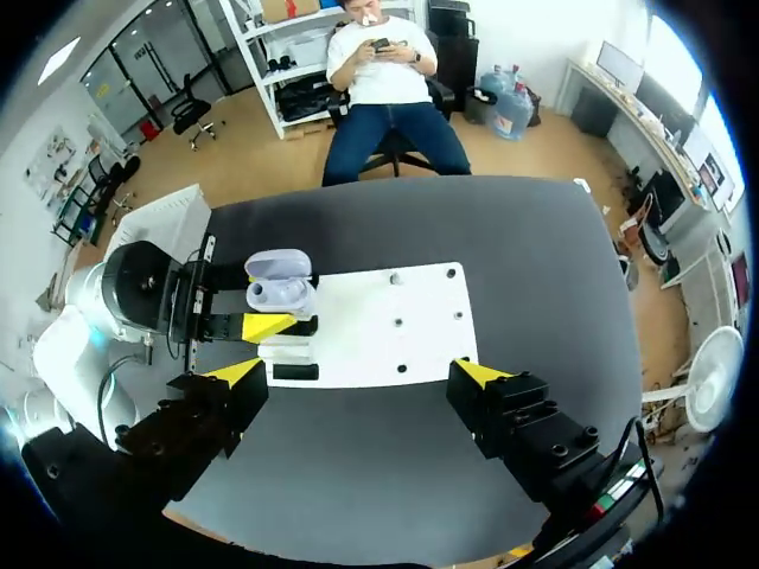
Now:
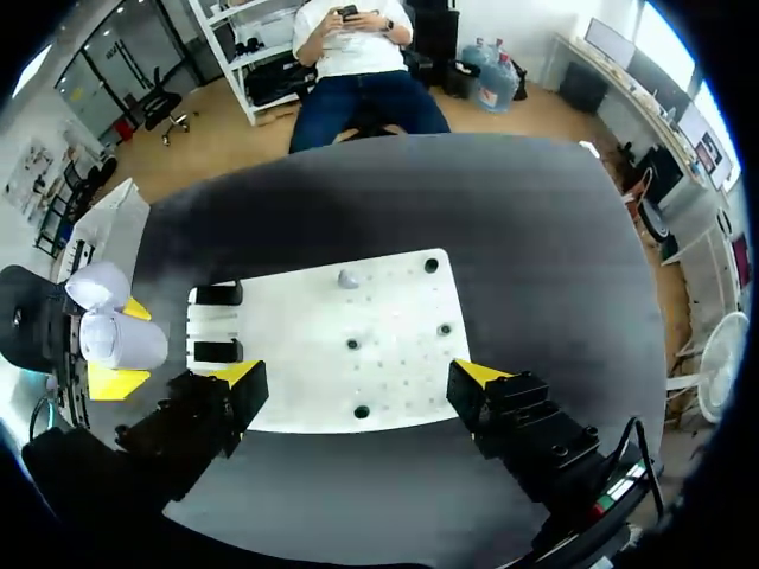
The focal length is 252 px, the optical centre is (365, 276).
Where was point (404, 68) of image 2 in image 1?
[429, 99]
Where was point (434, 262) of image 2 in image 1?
[453, 271]
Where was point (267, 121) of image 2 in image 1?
[295, 136]
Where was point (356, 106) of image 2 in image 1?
[385, 133]
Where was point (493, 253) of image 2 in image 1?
[497, 268]
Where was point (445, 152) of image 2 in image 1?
[465, 190]
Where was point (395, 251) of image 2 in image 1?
[428, 264]
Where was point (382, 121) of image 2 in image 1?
[407, 148]
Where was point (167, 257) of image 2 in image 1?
[233, 256]
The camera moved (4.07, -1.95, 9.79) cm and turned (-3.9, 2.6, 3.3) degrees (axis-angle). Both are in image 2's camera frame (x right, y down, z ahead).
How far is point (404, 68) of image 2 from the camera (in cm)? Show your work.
Match in image 1: (429, 99)
Lens distortion: too large to triangulate
Depth by eye ≈ 75.2 cm
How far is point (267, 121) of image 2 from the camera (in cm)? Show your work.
Match in image 1: (295, 136)
Lens distortion: too large to triangulate
Depth by eye ≈ 151.0 cm
